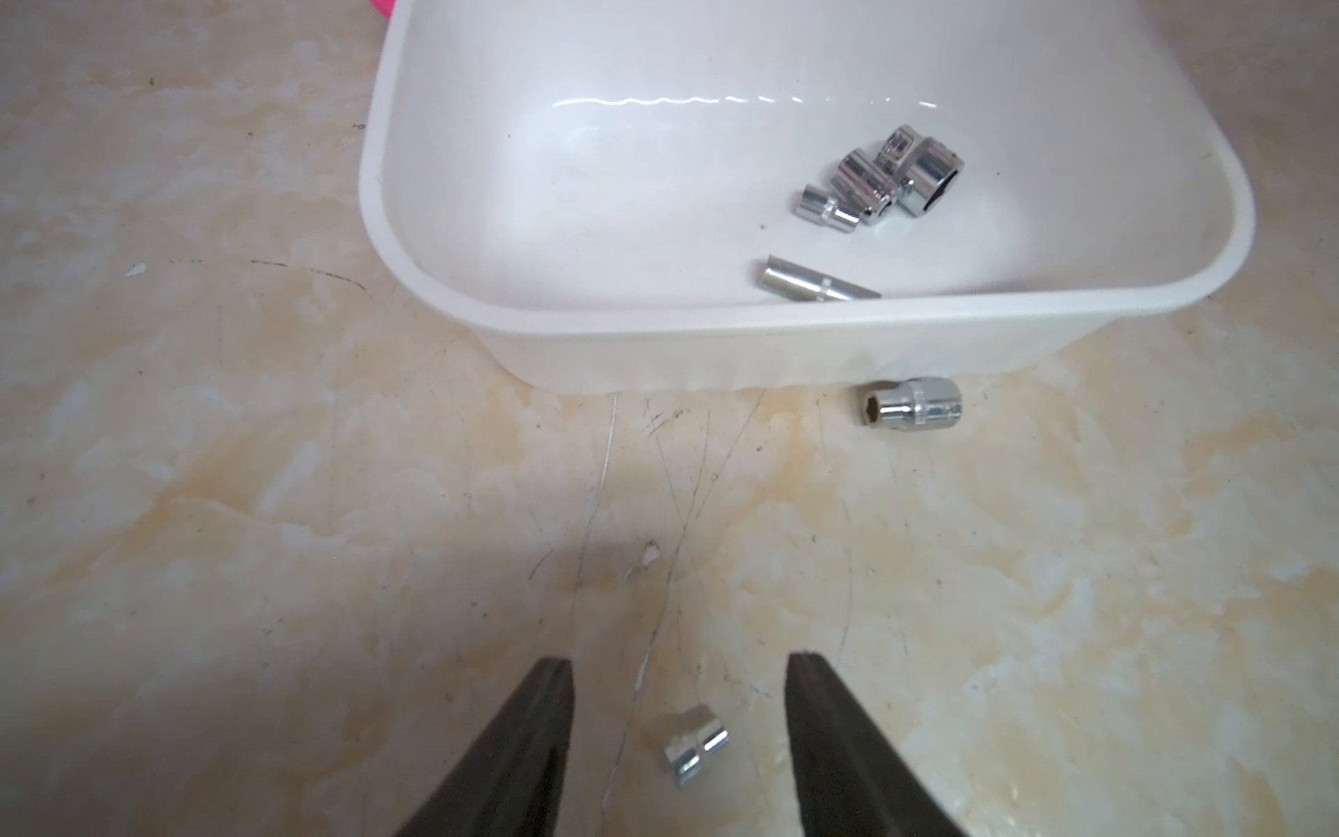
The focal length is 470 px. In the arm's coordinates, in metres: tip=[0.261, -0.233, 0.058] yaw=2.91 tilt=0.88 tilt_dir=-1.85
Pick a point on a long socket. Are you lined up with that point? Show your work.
Long socket: at (812, 283)
Where the gripper would land if lowered vertically: (666, 664)
Error right in the picture ~ 0.057 m
Error up in the picture ~ 0.129 m
Picture right, in the arm's axes = (cos(yaw), sin(yaw)) = (cos(2.91), sin(2.91)) = (-0.973, 0.230)
Picture up, in the arm's axes = (-sin(yaw), cos(yaw)) = (-0.230, -0.973)
Move = error right * picture right + error up * picture up = 0.057 * (-0.973, 0.230) + 0.129 * (-0.230, -0.973) = (-0.085, -0.112) m
Target = tip + move = (0.261, -0.233) + (-0.085, -0.112) = (0.176, -0.345) m
Length of the move = sqrt((-0.085)**2 + (-0.112)**2) = 0.141 m
Lined up (within 0.02 m)? 0.141 >= 0.02, so no
